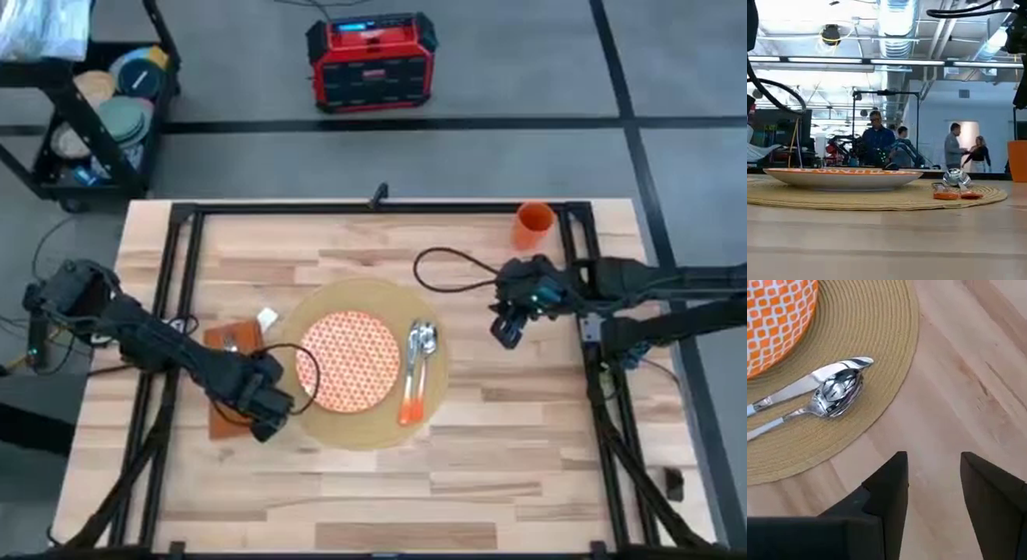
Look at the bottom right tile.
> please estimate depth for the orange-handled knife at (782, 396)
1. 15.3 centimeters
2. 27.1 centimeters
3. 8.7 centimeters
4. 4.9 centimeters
2. 27.1 centimeters
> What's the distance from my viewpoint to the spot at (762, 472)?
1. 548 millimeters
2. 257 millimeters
2. 257 millimeters
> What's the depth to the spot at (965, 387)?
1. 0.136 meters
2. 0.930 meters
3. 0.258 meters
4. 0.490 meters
3. 0.258 meters
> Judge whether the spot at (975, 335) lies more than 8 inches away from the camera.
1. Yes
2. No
1. Yes
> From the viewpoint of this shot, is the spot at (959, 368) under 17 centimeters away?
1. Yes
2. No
2. No
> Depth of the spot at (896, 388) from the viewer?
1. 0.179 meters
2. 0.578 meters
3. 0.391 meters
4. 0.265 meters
4. 0.265 meters
